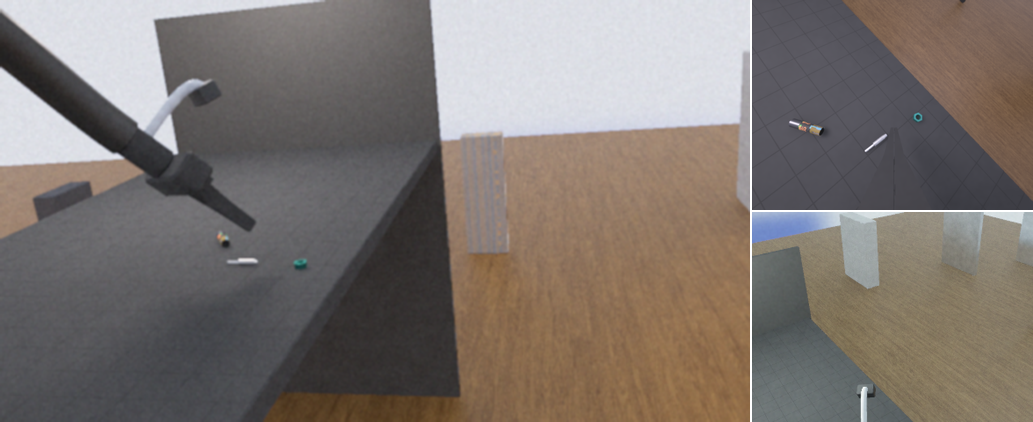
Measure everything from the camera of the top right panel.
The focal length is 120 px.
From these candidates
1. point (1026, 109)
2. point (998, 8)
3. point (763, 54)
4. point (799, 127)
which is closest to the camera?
point (799, 127)

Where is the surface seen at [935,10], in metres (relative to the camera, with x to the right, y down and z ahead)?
(0.528, -1.176, 1.498)

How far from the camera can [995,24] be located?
1598mm

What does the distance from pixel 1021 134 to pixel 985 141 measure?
1.321 ft

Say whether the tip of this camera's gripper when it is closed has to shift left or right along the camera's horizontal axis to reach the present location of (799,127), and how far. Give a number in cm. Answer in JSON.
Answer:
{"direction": "left", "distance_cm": 15.1}

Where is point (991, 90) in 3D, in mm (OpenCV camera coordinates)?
(999, -147, 1216)

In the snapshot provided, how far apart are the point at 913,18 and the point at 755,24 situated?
1.499 meters

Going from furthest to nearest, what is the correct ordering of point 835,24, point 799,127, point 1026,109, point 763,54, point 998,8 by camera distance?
1. point 998,8
2. point 1026,109
3. point 835,24
4. point 763,54
5. point 799,127

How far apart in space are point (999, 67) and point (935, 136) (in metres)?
1.640

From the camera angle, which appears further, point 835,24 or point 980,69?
point 980,69

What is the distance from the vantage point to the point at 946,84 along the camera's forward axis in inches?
45.44

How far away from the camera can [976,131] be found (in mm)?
1040

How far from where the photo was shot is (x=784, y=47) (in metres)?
0.248

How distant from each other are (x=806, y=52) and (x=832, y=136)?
186mm

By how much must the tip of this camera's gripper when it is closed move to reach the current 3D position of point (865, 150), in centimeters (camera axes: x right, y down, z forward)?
(-4.8, 3.8, 3.4)

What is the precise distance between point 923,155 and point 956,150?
69mm

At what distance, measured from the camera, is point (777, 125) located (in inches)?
7.90

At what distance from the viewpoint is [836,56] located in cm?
26.1

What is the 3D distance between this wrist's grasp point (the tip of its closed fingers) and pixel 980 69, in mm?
1522

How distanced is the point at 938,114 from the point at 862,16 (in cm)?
146.4

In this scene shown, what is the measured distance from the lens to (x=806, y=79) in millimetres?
233

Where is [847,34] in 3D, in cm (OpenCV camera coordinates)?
(-10.7, -16.6, 28.4)

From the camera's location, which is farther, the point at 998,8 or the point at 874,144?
the point at 998,8

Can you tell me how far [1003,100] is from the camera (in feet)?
3.927

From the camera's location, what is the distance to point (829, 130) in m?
0.210

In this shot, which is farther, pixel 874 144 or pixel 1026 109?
pixel 1026 109

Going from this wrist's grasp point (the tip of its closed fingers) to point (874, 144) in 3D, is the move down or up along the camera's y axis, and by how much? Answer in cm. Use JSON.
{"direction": "down", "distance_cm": 2.9}
